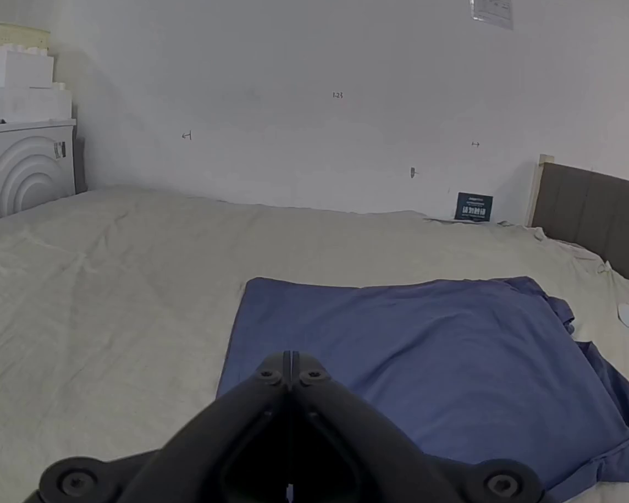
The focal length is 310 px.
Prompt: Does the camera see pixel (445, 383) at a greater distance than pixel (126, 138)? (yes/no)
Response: no

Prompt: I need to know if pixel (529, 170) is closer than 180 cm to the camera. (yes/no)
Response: yes

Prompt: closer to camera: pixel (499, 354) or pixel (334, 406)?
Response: pixel (334, 406)

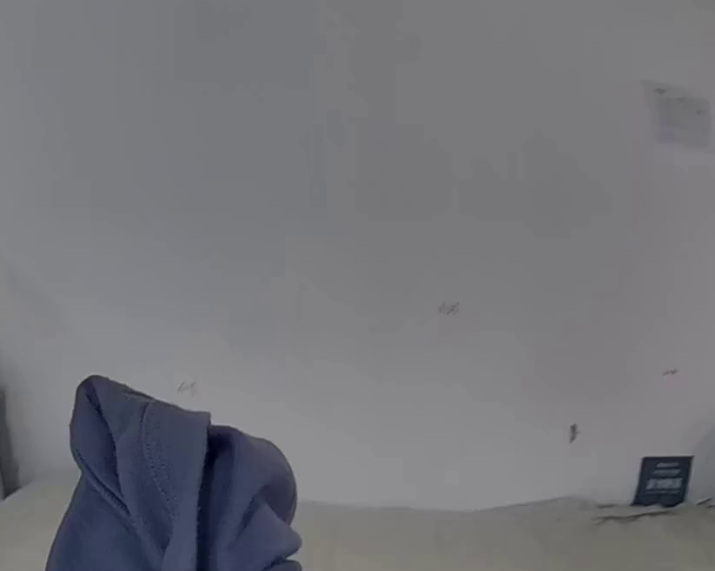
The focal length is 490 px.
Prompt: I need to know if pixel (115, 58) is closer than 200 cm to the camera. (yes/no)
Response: yes

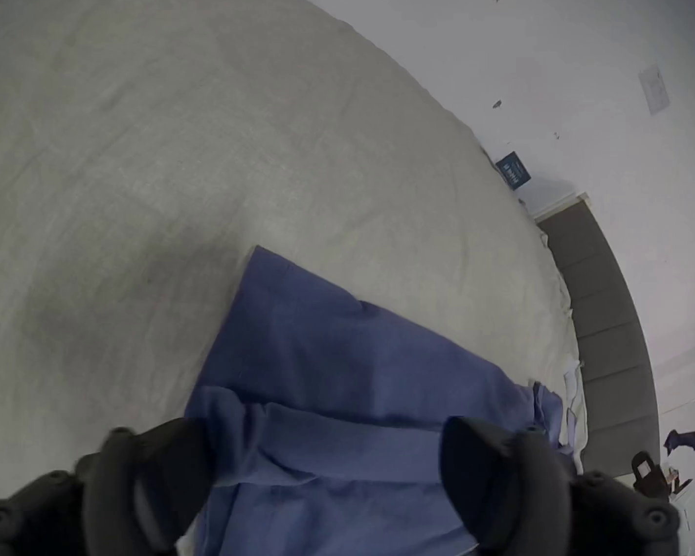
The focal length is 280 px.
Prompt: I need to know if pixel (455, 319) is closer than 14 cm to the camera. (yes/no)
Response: no

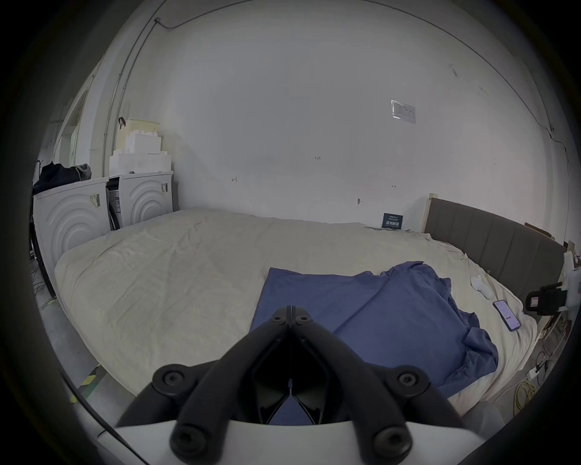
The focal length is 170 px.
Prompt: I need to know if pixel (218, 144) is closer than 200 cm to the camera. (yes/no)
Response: yes

